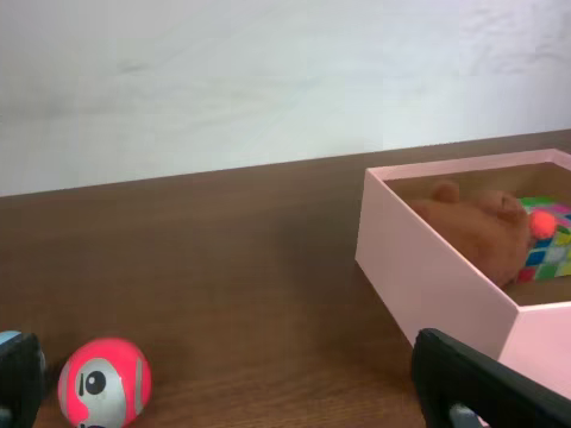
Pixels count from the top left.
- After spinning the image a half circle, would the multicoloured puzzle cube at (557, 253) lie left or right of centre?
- Left
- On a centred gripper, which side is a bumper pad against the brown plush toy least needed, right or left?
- Left
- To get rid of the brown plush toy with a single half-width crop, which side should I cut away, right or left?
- Right
